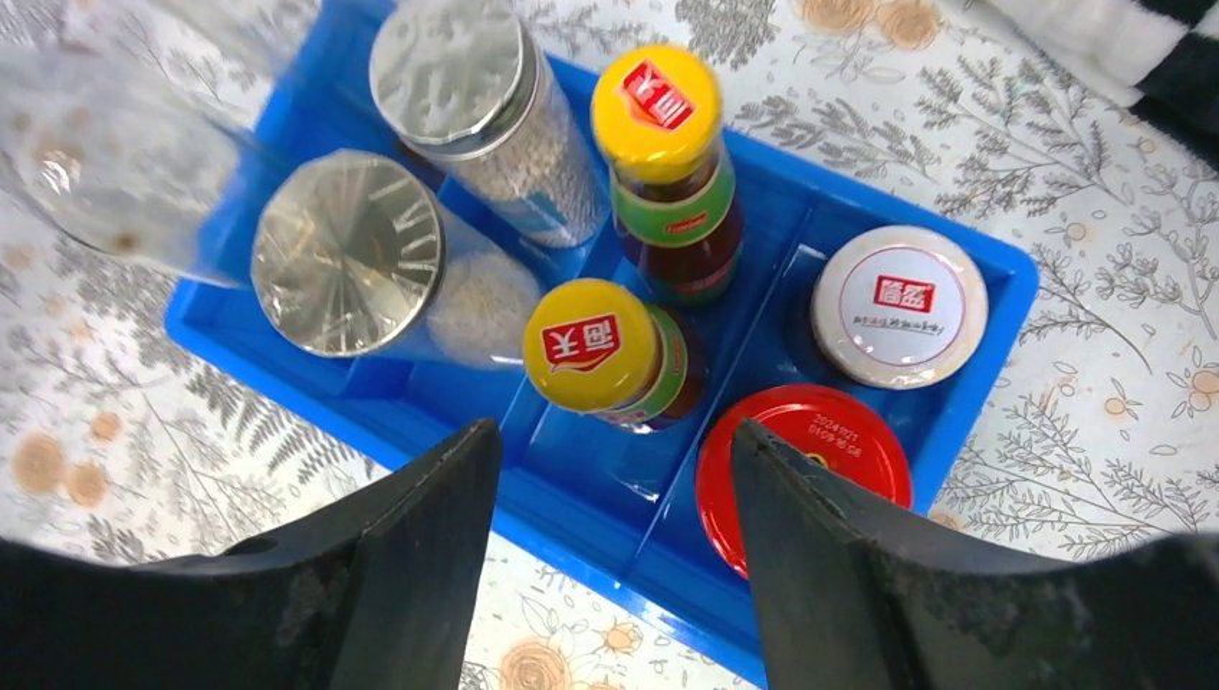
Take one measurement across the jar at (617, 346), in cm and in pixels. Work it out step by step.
Actual span ≈ 3.3 cm
Edges: (595, 414), (634, 297)
Apparent span = sqrt((634 - 595)^2 + (414 - 297)^2) = 123 px
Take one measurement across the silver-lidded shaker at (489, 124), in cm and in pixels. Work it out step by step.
Actual span ≈ 5.2 cm
Edges: (439, 165), (552, 75)
Apparent span = sqrt((552 - 439)^2 + (165 - 75)^2) = 144 px
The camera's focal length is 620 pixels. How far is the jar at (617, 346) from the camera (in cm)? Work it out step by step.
Distance = focal length * actual span / apparent span = 620 * 3.3 / 123 = 16.6 cm
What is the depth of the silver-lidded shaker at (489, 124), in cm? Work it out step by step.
Distance = focal length * actual span / apparent span = 620 * 5.2 / 144 = 22.4 cm
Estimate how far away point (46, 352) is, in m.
0.41
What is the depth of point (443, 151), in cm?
21.2
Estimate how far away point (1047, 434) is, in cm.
31.0
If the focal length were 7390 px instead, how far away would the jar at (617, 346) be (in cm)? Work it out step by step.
Distance = focal length * actual span / apparent span = 7390 * 3.3 / 123 = 198.3 cm
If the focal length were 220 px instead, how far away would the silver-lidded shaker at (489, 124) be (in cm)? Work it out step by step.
Distance = focal length * actual span / apparent span = 220 * 5.2 / 144 = 7.9 cm
